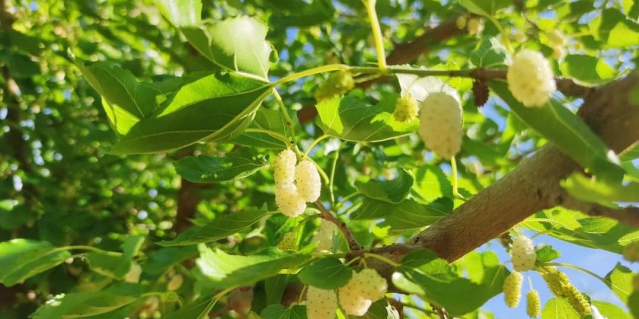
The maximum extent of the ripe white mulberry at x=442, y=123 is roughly 2.4 centimetres.
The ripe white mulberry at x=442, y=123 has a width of 1.5 centimetres.
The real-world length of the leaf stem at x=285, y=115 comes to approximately 2.5 centimetres.
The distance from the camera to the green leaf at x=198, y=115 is 31.8 centimetres.
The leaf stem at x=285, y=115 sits 35.8 centimetres from the camera.
